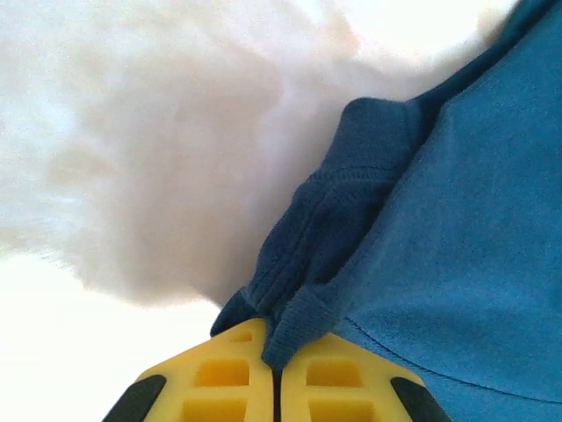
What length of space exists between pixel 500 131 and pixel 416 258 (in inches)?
2.06

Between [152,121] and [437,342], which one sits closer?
[152,121]

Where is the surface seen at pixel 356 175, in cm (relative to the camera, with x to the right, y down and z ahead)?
(2.4, -1.1, 10.2)

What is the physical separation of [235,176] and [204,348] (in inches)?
1.89

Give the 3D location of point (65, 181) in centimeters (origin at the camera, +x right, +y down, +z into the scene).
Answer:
(-5.5, -0.8, 8.9)

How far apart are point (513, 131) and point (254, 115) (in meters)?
0.09

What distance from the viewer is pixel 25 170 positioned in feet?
0.28

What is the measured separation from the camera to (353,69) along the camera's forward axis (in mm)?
102

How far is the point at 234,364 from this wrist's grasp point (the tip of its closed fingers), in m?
0.02

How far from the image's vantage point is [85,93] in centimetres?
8.5

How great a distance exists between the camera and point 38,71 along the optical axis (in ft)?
0.27

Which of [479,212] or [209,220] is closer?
[209,220]

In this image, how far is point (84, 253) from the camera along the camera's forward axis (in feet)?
0.31

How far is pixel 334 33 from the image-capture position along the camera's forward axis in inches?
3.84

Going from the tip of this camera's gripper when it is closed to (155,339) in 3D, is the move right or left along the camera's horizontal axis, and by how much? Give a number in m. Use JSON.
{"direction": "left", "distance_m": 0.038}

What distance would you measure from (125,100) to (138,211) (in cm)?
2.9

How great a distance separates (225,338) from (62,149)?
6.2 cm

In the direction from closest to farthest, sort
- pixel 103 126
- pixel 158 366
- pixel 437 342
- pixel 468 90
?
pixel 158 366, pixel 103 126, pixel 468 90, pixel 437 342

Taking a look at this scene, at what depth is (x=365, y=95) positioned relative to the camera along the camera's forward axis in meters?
0.10

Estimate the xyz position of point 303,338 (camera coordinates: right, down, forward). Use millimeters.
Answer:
(6, 27, 75)

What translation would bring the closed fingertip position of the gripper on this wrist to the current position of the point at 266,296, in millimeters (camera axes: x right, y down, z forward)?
(-3, -11, 4)

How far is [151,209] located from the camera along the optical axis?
9.7 cm

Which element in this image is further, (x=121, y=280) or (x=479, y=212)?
(x=479, y=212)

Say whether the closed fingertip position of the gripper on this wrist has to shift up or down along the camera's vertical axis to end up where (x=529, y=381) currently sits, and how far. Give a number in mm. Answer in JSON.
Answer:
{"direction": "down", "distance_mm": 42}

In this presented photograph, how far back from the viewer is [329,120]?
10.4 cm

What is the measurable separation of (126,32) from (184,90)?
1.9cm

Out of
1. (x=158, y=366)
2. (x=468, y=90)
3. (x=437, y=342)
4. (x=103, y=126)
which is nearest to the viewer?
(x=158, y=366)
